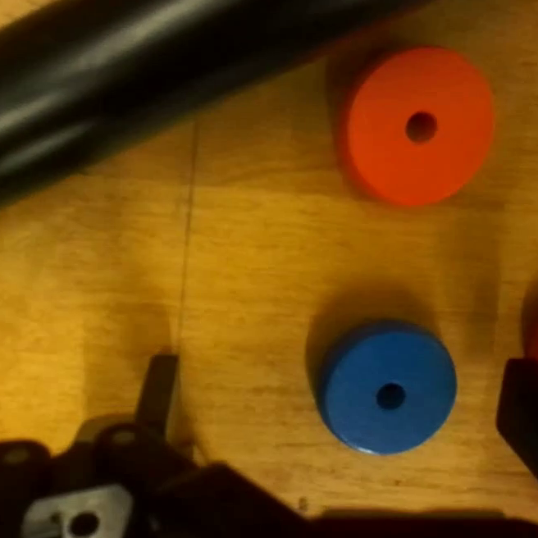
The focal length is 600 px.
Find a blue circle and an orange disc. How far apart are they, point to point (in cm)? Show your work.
Blue circle: pixel (385, 394), depth: about 15.9 cm
Orange disc: pixel (414, 138), depth: about 14.2 cm
Gap across the image: about 6.3 cm
Depth gap = 15.9 - 14.2 = 1.7 cm
Straight-line distance = sqrt(gap across the image^2 + depth gap^2) = sqrt(6.3^2 + 1.7^2) = 6.5 cm
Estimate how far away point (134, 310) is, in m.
0.156
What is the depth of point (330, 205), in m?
0.153
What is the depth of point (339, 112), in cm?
14.2
